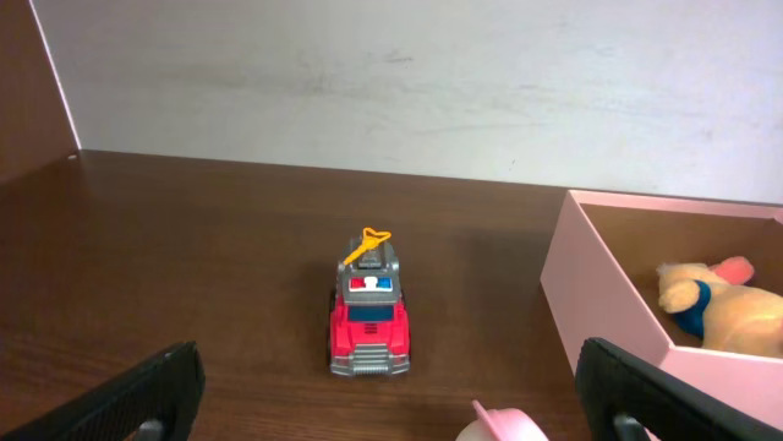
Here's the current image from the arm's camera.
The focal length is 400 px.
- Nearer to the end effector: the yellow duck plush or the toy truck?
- the toy truck
